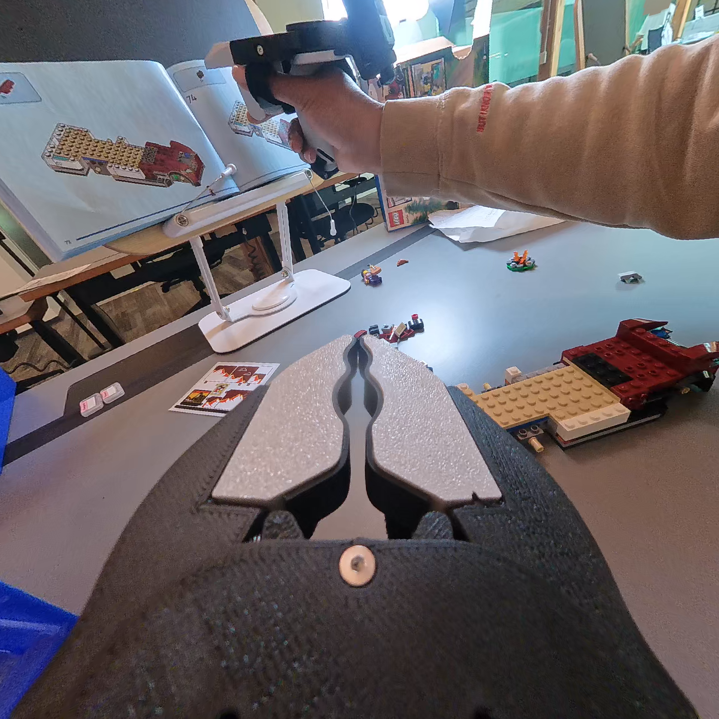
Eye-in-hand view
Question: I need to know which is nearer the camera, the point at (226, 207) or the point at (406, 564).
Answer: The point at (406, 564).

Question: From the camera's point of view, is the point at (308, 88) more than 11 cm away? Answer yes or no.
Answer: Yes.

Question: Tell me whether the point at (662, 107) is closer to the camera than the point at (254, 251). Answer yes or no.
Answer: Yes.

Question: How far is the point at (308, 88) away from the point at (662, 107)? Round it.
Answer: 27 cm.

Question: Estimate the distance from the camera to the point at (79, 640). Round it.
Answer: 4 cm.

